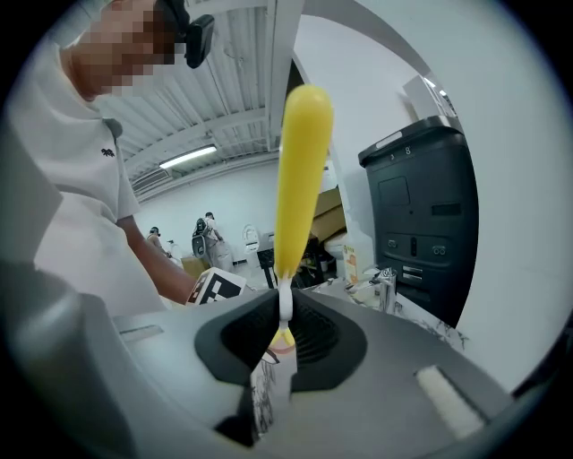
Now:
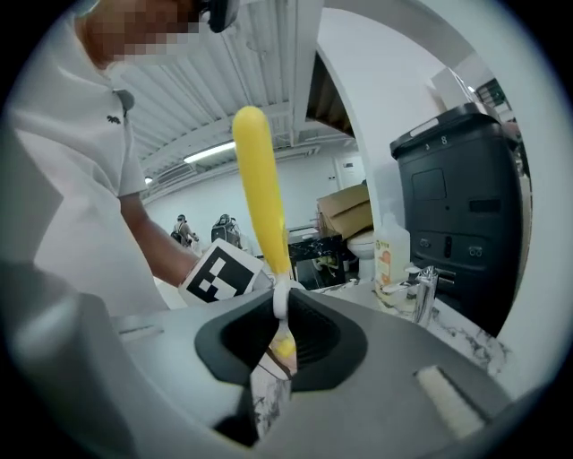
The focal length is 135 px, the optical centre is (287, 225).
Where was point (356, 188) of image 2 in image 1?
[331, 192]
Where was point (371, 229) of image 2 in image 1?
[344, 231]
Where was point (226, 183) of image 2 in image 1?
[203, 188]
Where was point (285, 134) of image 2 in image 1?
[261, 140]
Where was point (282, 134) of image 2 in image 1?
[259, 139]
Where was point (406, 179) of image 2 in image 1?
[373, 186]
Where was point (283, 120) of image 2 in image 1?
[259, 125]
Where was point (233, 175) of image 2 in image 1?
[209, 180]
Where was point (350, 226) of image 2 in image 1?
[326, 229]
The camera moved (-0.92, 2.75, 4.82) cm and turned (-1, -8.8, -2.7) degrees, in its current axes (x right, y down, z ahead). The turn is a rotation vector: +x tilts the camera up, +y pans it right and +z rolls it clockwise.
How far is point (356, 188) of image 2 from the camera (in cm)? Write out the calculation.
Same point in image 1: (331, 192)
Lens distortion: too large to triangulate
Depth: about 128.3 cm
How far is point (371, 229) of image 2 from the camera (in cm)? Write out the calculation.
Same point in image 1: (344, 231)
Lens distortion: too large to triangulate
Depth: about 119.5 cm
